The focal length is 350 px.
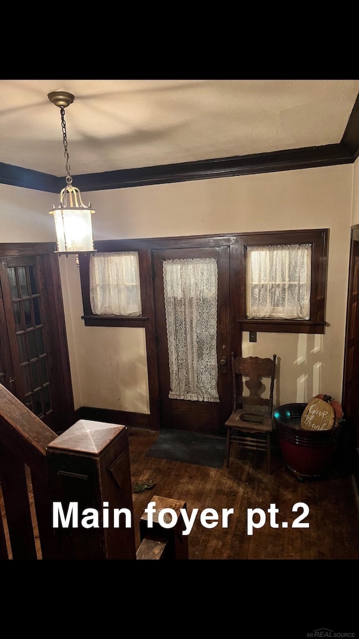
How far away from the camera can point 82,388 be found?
4273 millimetres

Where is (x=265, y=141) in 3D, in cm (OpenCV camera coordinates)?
(65, -134, 268)

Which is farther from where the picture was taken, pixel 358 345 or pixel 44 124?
pixel 358 345

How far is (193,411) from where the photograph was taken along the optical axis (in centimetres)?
382

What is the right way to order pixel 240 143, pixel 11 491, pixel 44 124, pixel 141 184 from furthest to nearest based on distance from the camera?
pixel 141 184
pixel 240 143
pixel 44 124
pixel 11 491

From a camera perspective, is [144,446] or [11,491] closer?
[11,491]

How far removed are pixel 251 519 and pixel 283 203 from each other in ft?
8.45

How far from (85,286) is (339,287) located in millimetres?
2605

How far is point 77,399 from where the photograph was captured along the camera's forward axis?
4.23 meters

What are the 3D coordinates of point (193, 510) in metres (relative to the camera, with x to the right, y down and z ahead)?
(0.11, 1.46, 2.72)

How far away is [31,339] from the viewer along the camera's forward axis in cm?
361

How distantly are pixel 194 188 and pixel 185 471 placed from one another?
262 centimetres

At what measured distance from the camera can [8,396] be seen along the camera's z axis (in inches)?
35.0

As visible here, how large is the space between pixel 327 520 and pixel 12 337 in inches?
118

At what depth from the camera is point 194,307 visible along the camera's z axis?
360 centimetres

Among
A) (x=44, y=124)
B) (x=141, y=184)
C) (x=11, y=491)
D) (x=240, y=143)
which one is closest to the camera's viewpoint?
(x=11, y=491)

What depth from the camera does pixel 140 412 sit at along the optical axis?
4.03 metres

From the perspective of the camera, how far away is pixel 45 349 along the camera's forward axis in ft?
12.5

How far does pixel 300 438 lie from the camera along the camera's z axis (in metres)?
2.83

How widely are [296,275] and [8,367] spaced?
9.00 feet

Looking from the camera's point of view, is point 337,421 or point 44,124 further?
point 337,421

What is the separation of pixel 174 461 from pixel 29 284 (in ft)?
7.33

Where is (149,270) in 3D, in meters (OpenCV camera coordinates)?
(-0.31, -0.51, 3.65)
